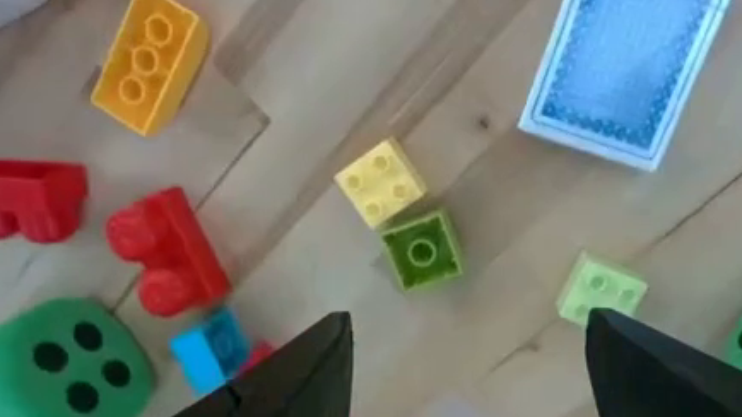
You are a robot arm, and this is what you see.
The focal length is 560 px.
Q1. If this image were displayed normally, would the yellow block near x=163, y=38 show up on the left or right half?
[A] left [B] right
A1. A

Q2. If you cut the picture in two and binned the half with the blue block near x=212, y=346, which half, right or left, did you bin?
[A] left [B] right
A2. A

